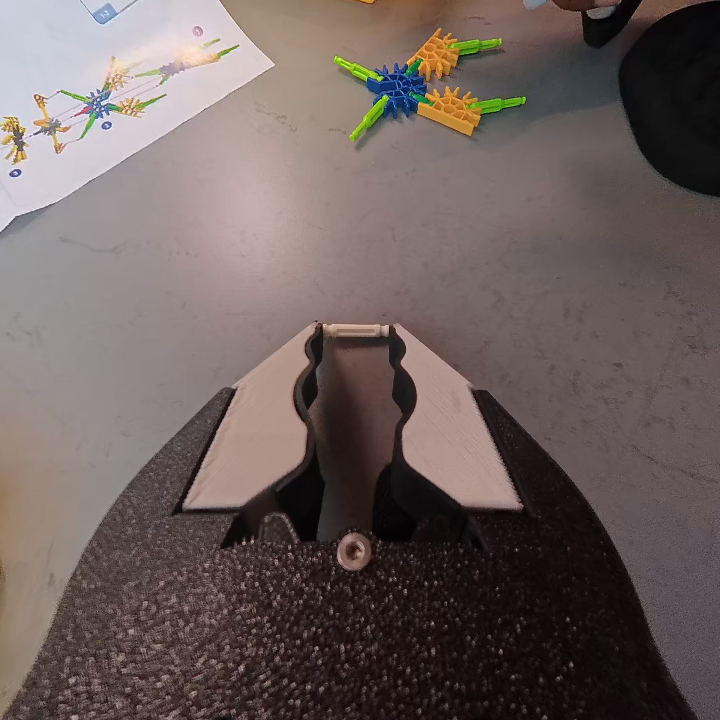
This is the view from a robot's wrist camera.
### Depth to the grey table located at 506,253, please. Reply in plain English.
Roughly 164mm from the viewpoint.

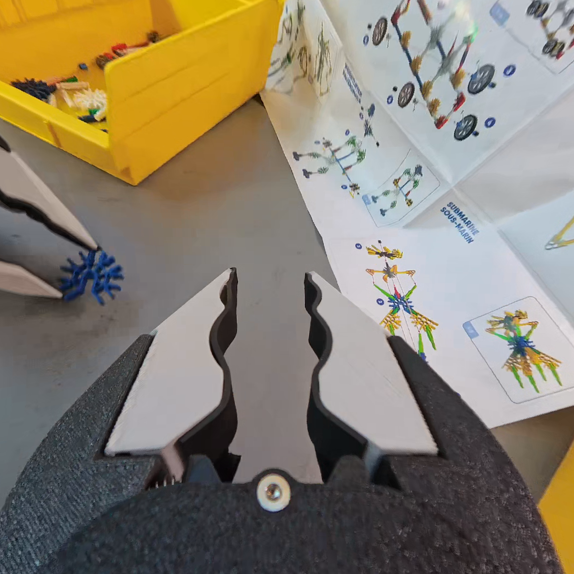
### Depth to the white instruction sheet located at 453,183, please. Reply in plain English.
Roughly 261mm from the viewpoint.

